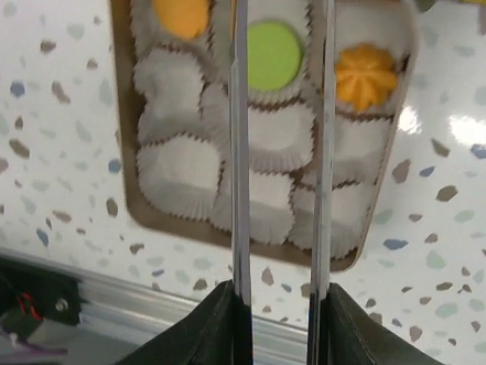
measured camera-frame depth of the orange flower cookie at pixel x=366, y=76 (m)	0.28
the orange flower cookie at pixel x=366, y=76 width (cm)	4
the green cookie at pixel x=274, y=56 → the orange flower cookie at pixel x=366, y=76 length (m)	0.06
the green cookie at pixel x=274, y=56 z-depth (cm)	29
